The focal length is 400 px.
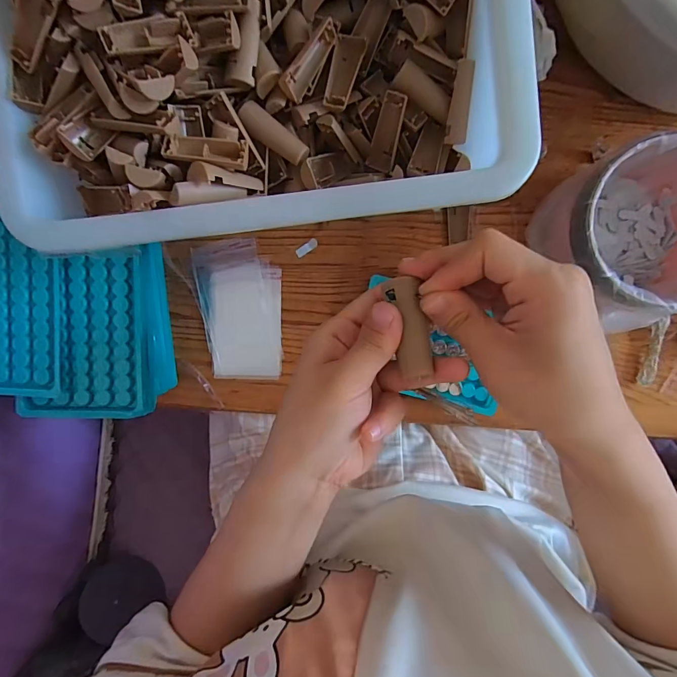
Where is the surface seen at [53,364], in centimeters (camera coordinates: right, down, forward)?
(-20.6, 1.9, 29.1)

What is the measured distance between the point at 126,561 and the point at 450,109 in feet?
1.845

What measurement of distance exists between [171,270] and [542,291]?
0.305 metres

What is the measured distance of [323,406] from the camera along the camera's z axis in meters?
0.191

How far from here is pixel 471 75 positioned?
10.38 inches

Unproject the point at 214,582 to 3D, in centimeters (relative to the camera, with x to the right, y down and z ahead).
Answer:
(-7.6, 14.9, 24.5)

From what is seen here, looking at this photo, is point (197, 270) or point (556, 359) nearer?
point (556, 359)

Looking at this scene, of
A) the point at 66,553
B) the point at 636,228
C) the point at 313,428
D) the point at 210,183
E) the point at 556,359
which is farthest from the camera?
the point at 66,553

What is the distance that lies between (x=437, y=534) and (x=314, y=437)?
139 mm

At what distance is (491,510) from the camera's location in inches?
11.98

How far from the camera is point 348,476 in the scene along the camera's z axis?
0.217 meters

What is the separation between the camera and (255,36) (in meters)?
0.249

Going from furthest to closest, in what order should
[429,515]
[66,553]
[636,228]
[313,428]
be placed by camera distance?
[66,553], [636,228], [429,515], [313,428]

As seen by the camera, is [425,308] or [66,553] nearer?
[425,308]

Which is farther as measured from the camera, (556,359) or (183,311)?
(183,311)

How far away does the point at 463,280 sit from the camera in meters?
0.183

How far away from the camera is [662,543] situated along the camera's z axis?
0.203 metres

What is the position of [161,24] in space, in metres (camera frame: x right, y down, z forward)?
(-0.102, -0.181, 0.231)

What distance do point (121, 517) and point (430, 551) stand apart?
395 mm

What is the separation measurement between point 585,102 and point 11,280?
1.540ft

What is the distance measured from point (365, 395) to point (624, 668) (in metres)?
0.198

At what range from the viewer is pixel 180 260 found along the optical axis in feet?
1.184

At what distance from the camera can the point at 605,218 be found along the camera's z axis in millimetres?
339
